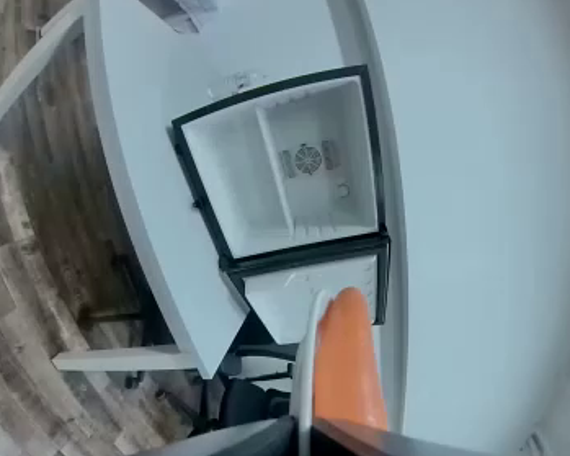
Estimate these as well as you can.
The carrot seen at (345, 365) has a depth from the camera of one hundred fourteen millimetres.
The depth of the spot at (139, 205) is four hundred fifty-one millimetres.
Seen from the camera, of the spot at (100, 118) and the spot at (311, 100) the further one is the spot at (311, 100).
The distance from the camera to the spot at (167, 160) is five hundred seventy-eight millimetres.
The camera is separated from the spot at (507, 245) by one thousand one hundred sixteen millimetres.
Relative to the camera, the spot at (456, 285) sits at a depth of one thousand two hundred three millimetres.
